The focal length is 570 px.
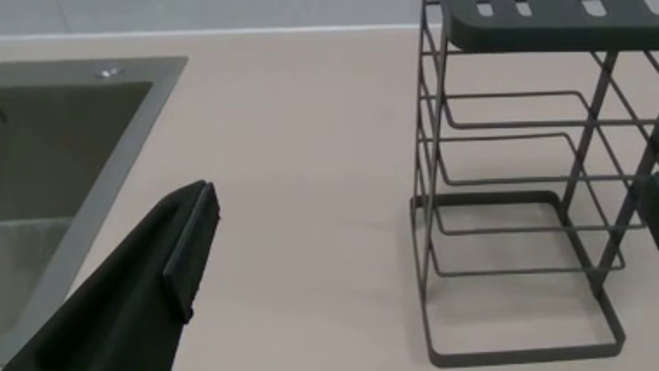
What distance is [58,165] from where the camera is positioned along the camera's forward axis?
0.709 metres

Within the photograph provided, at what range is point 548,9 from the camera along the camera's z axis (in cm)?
21.9

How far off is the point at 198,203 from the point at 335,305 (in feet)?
0.906

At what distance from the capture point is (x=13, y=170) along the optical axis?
2.354 feet

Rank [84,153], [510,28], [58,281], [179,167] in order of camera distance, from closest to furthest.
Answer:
[510,28] → [58,281] → [179,167] → [84,153]

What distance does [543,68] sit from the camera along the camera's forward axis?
0.642 metres

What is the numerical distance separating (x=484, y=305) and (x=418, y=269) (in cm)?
5.4

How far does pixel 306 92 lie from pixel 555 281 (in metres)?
0.349

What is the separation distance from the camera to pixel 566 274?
0.382 meters

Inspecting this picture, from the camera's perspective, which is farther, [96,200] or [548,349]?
[96,200]

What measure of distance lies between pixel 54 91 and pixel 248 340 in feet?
1.446

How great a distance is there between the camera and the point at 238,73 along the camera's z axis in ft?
2.211

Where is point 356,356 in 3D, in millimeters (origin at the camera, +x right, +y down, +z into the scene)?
(18, 107, 350)

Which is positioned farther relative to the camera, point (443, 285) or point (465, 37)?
point (443, 285)

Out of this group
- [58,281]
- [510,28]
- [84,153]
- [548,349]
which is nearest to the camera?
[510,28]

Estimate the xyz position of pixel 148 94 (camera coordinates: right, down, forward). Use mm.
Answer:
(-188, -94, 639)

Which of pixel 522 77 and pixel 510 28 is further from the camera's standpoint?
pixel 522 77

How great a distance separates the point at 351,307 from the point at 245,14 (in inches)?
19.57

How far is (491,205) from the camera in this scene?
446mm

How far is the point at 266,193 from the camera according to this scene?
492 mm

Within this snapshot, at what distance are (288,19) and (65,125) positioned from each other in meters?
0.295

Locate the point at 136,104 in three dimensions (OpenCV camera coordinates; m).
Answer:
(-0.211, -0.087, 0.670)

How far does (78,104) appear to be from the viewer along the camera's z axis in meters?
0.676
